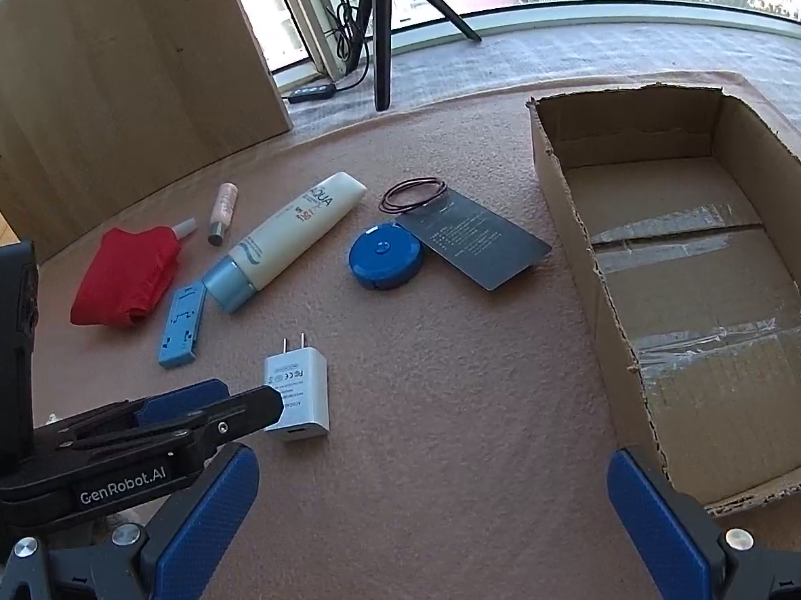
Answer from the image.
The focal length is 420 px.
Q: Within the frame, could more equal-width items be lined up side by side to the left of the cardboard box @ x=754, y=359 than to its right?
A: yes
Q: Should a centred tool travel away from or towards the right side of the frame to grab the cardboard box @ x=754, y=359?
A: towards
